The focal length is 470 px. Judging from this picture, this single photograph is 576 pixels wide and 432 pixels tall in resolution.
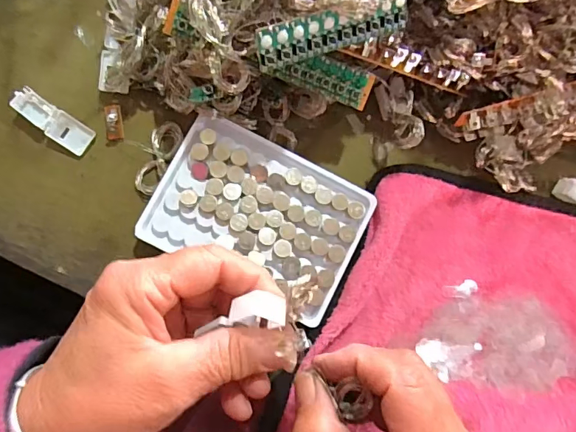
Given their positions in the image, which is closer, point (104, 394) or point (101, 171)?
point (104, 394)

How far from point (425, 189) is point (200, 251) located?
16.6cm

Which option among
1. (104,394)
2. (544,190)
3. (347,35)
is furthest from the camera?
(544,190)

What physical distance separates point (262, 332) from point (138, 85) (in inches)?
7.61

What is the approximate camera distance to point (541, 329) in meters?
0.32

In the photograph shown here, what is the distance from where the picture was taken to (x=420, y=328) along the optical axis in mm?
314

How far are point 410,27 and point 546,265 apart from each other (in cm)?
18.3

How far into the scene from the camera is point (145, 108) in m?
0.32

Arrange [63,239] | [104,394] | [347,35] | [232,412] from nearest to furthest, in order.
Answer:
[104,394] < [232,412] < [347,35] < [63,239]

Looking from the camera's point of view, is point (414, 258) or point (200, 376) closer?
point (200, 376)

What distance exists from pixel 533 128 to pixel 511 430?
0.19 m

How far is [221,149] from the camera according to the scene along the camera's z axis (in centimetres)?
29.7

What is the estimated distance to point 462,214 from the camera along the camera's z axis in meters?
0.33

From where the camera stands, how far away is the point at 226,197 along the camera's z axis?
29.4cm

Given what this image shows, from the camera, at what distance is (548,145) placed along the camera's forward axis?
33.2 cm

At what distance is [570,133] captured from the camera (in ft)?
1.04

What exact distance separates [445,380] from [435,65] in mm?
200

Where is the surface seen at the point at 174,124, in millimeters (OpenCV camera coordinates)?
(-77, -61, 309)

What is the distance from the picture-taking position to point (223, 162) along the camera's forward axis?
29.5 centimetres

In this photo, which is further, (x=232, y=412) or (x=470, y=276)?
(x=470, y=276)

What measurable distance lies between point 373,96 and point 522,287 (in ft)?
0.55

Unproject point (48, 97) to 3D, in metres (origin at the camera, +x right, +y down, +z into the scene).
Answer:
(-0.162, -0.080, 0.306)

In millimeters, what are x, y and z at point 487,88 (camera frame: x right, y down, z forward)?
(129, -83, 311)
